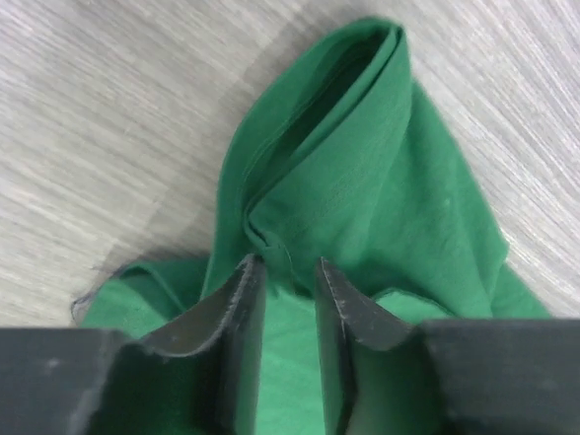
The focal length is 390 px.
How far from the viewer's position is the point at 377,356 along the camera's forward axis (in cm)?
4.4

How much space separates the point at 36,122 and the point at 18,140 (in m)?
0.010

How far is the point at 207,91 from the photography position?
158 millimetres

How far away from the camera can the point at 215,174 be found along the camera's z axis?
0.172 meters

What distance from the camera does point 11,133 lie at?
147mm

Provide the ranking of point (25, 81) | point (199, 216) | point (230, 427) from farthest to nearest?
point (199, 216) > point (25, 81) > point (230, 427)

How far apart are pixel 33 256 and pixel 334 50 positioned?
0.153 m

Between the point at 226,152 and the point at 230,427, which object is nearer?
the point at 230,427

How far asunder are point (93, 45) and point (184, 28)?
0.111ft

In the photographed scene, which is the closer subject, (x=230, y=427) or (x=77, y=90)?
(x=230, y=427)

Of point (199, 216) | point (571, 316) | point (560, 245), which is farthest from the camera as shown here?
point (571, 316)

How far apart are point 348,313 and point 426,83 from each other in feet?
0.438

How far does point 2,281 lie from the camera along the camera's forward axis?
0.167 m

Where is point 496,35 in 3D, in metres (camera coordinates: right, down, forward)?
(0.097, -0.086, 0.179)

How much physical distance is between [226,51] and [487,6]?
0.120 m

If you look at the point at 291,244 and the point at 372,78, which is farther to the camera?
the point at 291,244

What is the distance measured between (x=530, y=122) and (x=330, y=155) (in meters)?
0.124

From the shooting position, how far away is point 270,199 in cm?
16.1

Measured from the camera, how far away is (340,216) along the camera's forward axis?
168mm

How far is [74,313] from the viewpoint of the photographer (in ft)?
0.592

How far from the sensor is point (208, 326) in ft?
0.275

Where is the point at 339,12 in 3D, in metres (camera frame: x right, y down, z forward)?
(0.021, -0.084, 0.158)

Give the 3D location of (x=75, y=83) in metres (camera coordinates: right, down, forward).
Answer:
(-0.080, -0.050, 0.145)
